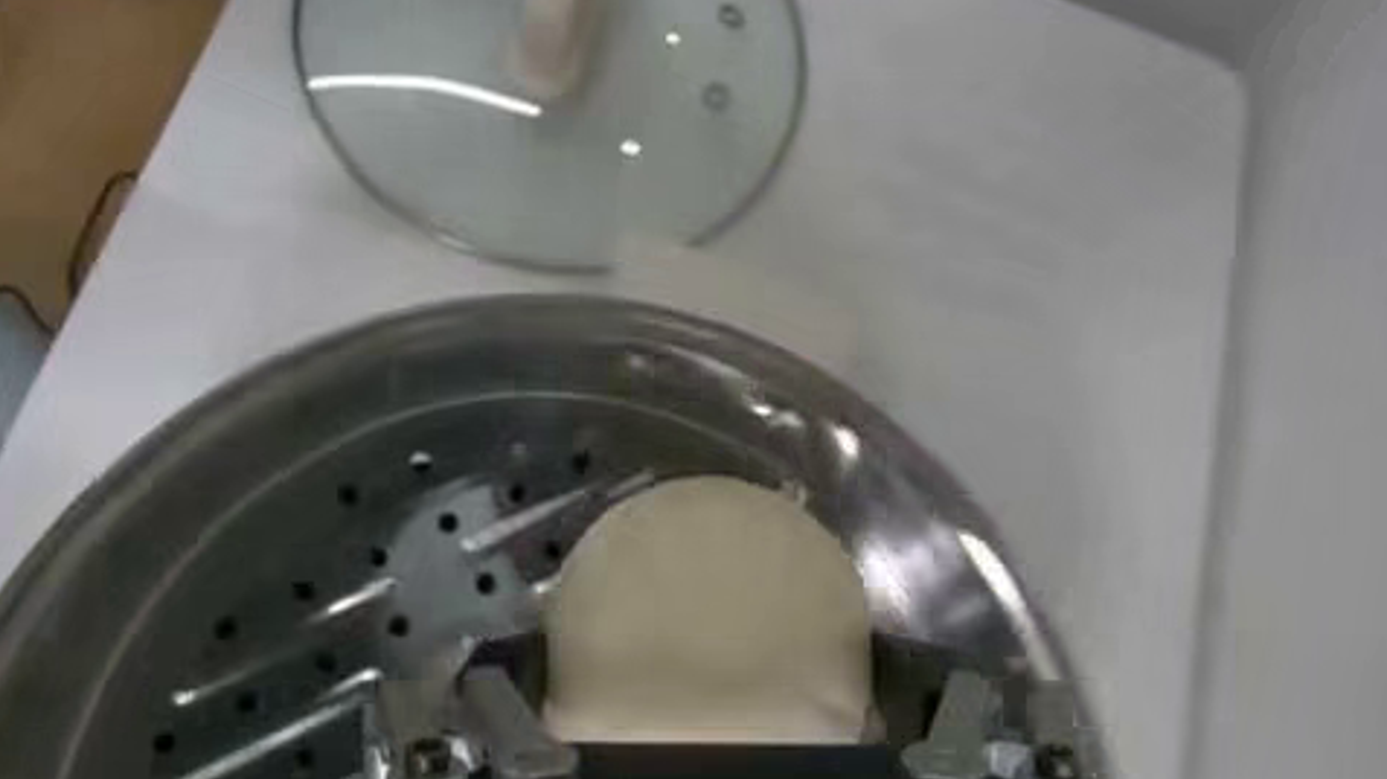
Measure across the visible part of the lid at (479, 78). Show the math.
Real span ≈ 27.3 cm
Edge pixels: (303, 78), (801, 78)
Span in pixels = 801 - 303 = 498 px
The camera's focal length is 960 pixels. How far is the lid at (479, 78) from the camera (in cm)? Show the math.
Depth = focal length × real span / span in pixels = 960 × 27.3 / 498 = 52.6 cm
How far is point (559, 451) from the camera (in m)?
0.32
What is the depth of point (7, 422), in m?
0.93
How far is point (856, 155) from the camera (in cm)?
54.5
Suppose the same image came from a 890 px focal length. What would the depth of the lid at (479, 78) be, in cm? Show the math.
Depth = focal length × real span / span in pixels = 890 × 27.3 / 498 = 48.8 cm
